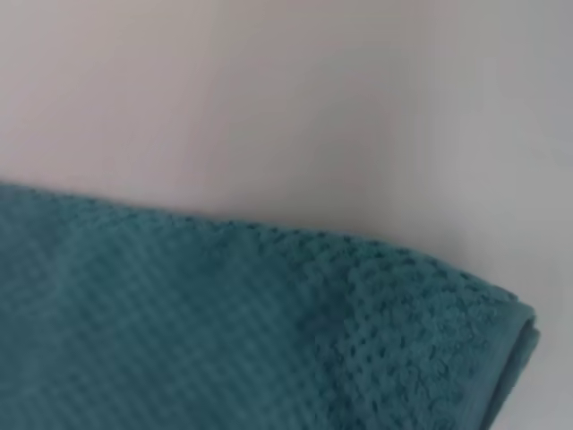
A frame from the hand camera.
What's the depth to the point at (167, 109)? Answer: 28.9 centimetres
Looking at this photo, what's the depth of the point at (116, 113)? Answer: 28.8 centimetres
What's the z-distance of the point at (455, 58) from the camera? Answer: 27.7 centimetres
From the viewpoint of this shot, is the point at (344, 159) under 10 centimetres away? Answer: no
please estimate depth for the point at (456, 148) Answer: 27.2 centimetres
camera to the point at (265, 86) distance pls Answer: 28.3 centimetres
